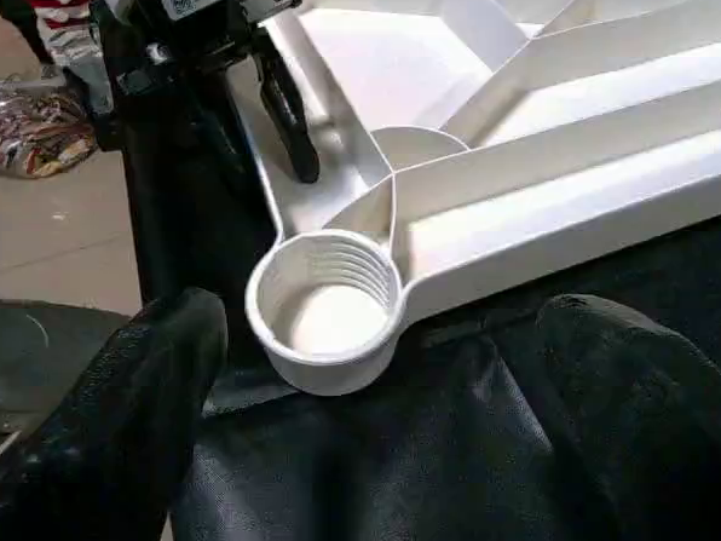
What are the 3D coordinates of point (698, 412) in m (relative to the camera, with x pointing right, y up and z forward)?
(0.041, -0.017, 0.059)

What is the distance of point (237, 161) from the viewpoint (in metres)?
0.222

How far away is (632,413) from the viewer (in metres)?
0.069

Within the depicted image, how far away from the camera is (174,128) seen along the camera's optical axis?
0.812 feet

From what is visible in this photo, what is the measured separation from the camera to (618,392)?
0.235 ft

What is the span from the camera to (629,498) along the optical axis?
69 millimetres

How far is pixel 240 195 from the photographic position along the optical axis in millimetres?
221

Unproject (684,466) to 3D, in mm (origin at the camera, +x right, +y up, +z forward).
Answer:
(41, -25, 61)

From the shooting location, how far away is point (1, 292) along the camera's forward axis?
1.024 metres

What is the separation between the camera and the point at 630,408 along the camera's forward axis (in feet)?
0.227

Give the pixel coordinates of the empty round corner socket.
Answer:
(322, 297)
